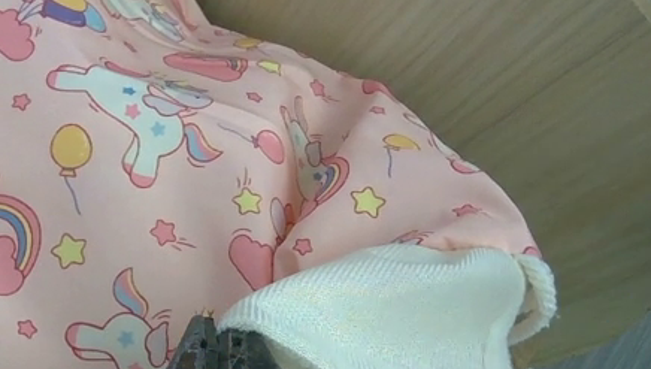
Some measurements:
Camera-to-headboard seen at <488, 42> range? 29.1 cm
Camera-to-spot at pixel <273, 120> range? 27.7 cm
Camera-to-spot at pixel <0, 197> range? 20.1 cm
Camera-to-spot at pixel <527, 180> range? 31.1 cm
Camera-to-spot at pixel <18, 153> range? 21.0 cm
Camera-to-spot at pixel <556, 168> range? 30.1 cm
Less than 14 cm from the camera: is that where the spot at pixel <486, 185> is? Nope
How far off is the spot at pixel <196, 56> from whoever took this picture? 29.3 cm
